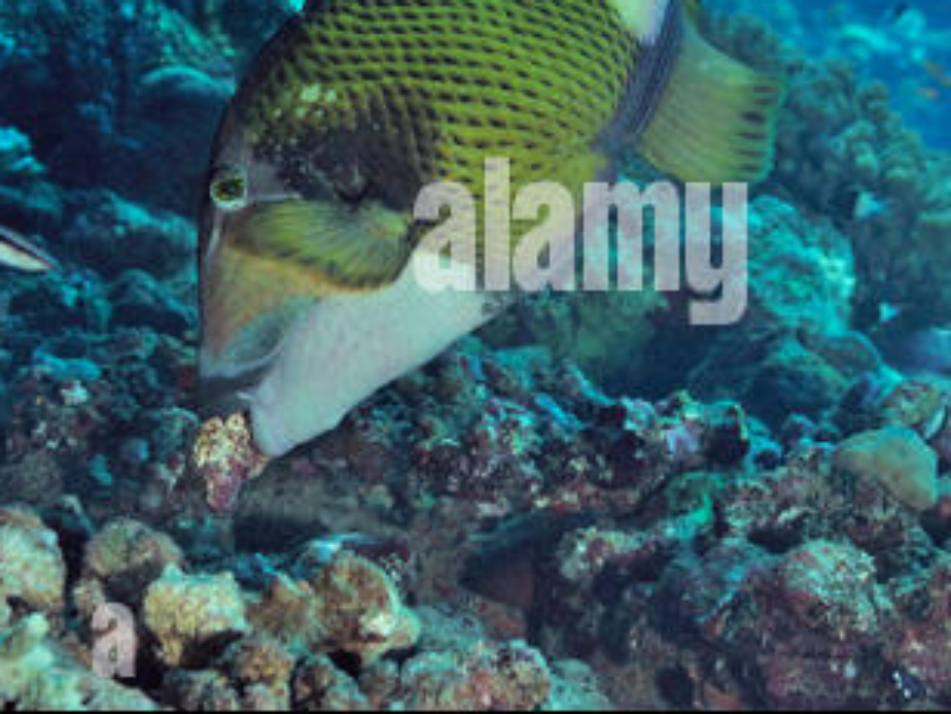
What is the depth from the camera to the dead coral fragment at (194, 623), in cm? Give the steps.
Edges: (139, 616), (247, 616)
True span across the line of sight ≈ 19.9 cm
Span in the image = 247 - 139 = 108 px
Focal length ≈ 850 px
Depth = focal length * true span / span in the image = 850 * 19.9 / 108 = 156.6 cm
